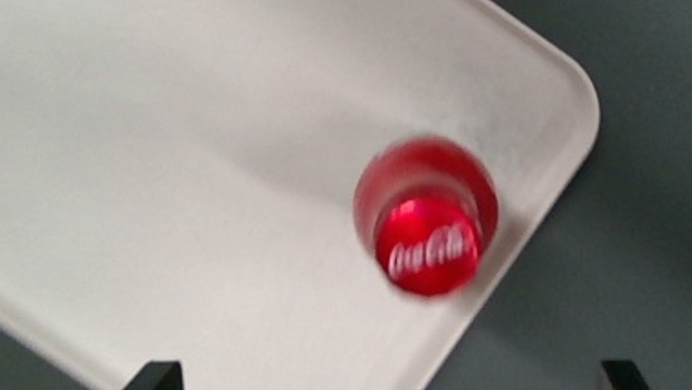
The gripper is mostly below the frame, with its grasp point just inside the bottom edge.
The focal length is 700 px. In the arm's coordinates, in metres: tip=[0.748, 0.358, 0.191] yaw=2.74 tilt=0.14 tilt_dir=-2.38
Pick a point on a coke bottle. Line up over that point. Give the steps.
Coke bottle: pixel (427, 217)
Spot straight below the gripper: (386, 295)
Offset right in the image ≈ 0.014 m
Offset up in the image ≈ 0.026 m
Image right, in the arm's axes = (cos(yaw), sin(yaw)) = (cos(2.74), sin(2.74)) = (-0.920, 0.391)
Image up, in the arm's axes = (-sin(yaw), cos(yaw)) = (-0.391, -0.920)
Move = offset right × image right + offset up × image up = 0.014 × (-0.920, 0.391) + 0.026 × (-0.391, -0.920) = (-0.023, -0.018) m
Target = tip + move = (0.748, 0.358) + (-0.023, -0.018) = (0.725, 0.340) m
Distance to move = √((-0.023)² + (-0.018)²) = 0.029 m
Lined up before the move (within 0.02 m)? 0.029 ≥ 0.02, so no
